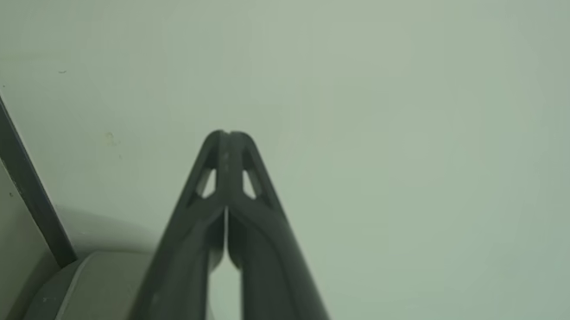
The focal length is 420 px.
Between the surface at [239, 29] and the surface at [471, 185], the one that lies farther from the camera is the surface at [471, 185].
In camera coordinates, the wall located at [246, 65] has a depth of 23.4 inches.
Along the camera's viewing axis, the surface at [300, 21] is 21.9 inches out.
